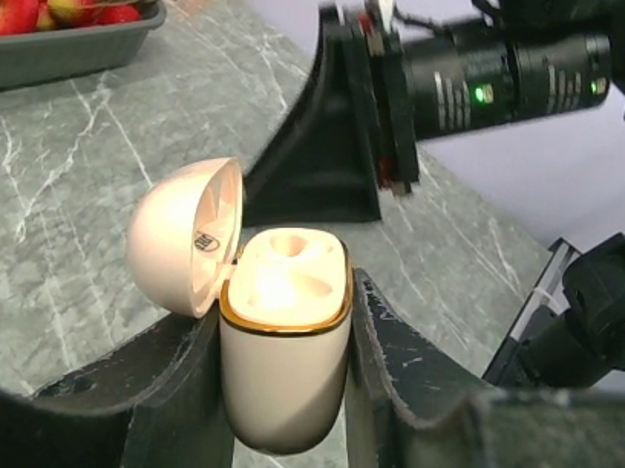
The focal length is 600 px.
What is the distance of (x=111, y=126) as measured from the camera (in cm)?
52.9

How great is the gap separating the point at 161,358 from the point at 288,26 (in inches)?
34.21

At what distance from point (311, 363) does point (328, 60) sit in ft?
0.65

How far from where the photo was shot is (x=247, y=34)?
2.640ft

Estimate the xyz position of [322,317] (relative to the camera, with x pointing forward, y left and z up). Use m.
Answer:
(0.101, -0.002, -0.014)

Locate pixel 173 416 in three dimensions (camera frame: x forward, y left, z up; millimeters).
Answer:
(69, 16, -21)

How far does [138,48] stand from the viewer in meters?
0.59

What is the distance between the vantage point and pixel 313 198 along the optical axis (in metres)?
0.32

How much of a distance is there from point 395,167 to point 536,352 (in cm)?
31.5

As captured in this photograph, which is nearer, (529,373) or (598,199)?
(529,373)

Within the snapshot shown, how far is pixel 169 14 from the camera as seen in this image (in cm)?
73.7

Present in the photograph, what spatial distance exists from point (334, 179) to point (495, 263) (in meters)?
0.42

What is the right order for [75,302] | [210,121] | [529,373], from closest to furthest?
[75,302]
[529,373]
[210,121]

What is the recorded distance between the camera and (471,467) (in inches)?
1.46

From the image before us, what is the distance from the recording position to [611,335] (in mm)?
472

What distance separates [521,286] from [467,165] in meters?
0.22

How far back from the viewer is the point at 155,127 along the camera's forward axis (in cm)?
55.8

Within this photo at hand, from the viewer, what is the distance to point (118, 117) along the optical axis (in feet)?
1.78

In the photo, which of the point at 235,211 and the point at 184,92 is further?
the point at 184,92

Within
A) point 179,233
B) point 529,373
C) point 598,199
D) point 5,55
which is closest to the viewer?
point 179,233

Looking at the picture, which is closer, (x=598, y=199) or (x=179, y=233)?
(x=179, y=233)

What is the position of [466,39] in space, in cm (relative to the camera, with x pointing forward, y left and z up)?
(29.4, -7.7, 9.8)

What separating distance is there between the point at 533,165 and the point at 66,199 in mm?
582
